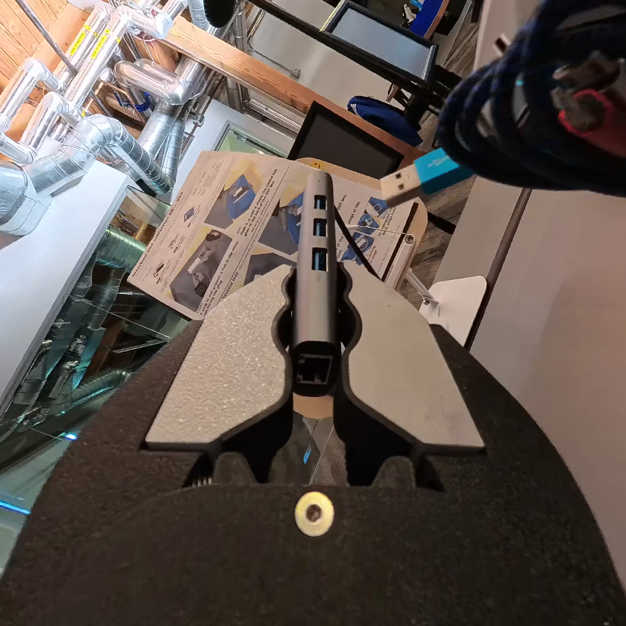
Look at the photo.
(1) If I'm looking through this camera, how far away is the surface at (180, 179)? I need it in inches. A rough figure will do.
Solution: approximately 149 in
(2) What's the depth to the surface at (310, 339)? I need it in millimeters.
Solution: approximately 90 mm
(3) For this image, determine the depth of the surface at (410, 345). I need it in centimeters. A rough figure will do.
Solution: approximately 9 cm
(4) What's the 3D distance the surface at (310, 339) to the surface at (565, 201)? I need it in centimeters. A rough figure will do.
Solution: approximately 45 cm
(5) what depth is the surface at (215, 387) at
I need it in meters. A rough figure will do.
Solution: approximately 0.08 m
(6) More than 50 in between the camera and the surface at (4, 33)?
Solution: yes
